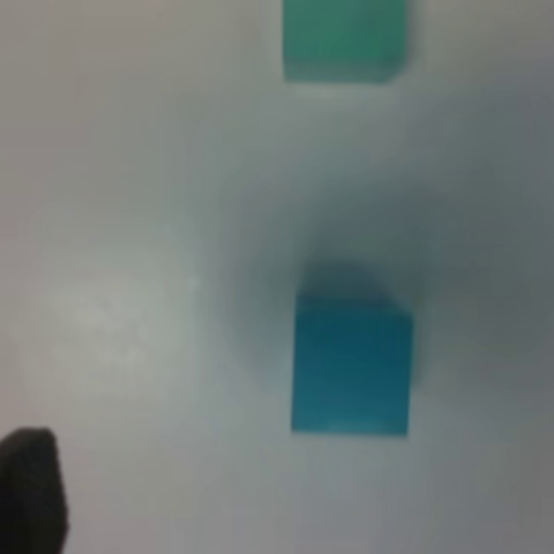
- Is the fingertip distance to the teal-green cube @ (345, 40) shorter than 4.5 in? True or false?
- false
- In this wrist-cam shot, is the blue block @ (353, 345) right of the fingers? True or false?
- true
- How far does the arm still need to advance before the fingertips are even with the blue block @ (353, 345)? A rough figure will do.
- about 0.11 m
